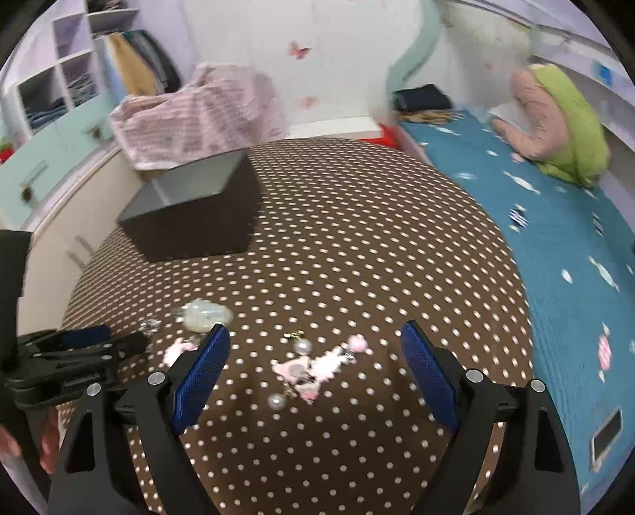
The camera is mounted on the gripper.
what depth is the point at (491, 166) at 80.4 centimeters
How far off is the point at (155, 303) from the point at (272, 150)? 31.1 centimeters
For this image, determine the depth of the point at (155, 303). 20.9 centimeters
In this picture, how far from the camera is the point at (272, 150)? 39.7 centimeters
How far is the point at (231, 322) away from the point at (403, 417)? 14.4 centimeters
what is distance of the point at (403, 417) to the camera 12.1 centimeters
